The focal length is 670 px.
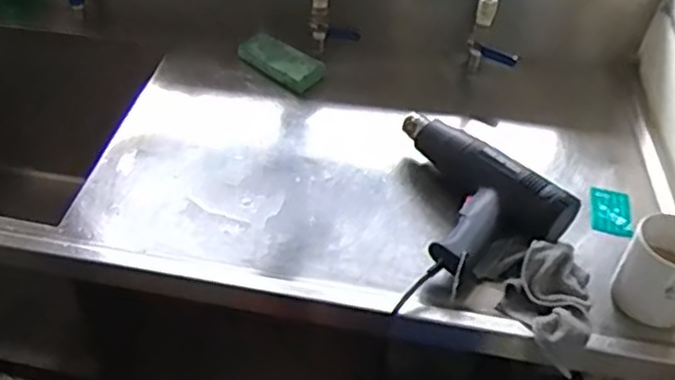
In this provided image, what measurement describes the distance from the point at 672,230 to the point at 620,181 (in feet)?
0.662

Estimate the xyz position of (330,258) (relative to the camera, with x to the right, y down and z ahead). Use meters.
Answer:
(-0.010, 0.081, 0.821)

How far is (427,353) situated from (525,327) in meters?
0.592

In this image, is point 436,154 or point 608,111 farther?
point 608,111

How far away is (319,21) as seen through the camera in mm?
1086

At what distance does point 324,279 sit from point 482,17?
1.676 ft

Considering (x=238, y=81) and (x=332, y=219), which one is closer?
(x=332, y=219)

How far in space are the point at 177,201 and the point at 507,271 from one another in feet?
1.369

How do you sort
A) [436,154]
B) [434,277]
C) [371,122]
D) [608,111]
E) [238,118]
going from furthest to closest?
[238,118] > [608,111] > [371,122] > [436,154] > [434,277]

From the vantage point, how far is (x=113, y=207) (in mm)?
864

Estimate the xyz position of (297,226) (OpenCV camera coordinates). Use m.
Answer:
(-0.052, 0.046, 0.856)

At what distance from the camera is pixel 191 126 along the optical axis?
5.014ft

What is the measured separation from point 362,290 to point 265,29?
0.566m

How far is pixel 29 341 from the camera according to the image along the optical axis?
122.6cm

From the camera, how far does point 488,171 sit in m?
0.866

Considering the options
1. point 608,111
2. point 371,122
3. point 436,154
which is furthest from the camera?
point 608,111

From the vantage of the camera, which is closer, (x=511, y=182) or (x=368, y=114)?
(x=511, y=182)

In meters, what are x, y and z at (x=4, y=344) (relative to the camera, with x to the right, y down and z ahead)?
(-0.615, 0.286, 1.204)

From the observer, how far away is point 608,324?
0.802 meters

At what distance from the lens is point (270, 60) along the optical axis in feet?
3.567

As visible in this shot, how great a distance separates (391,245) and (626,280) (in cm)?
25.5

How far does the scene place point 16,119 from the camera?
1.234 m

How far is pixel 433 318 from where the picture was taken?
0.763 metres
